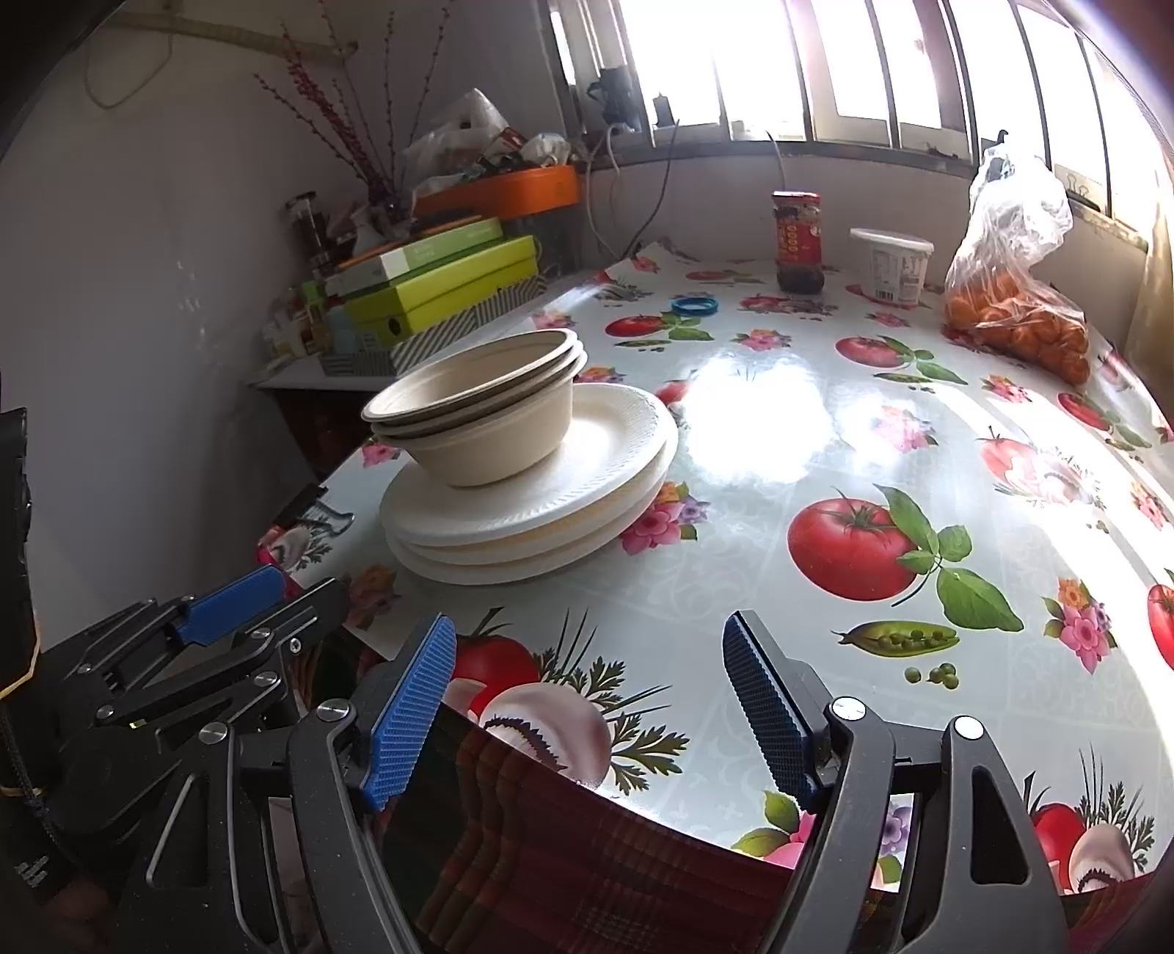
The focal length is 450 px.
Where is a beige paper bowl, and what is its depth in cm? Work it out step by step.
Pixel: (507, 442)
Opposite edges: (427, 470), (571, 409)
Span in pixels = sqrt((571 - 427)^2 + (470 - 409)^2) = 156 px
True span ≈ 8.4 cm
Distance from the camera = focal length * true span / span in pixels = 450 * 8.4 / 156 = 24.2 cm
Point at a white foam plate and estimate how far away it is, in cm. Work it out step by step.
Pixel: (621, 425)
Opposite edges: (389, 534), (664, 407)
Span in pixels = sqrt((664 - 389)^2 + (534 - 407)^2) = 303 px
True span ≈ 16.5 cm
Distance from the camera = focal length * true span / span in pixels = 450 * 16.5 / 303 = 24.5 cm
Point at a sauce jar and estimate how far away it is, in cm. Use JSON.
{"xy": [797, 210], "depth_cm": 42.3}
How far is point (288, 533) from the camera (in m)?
0.29
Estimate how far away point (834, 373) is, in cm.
31.4
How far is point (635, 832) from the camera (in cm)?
11.6
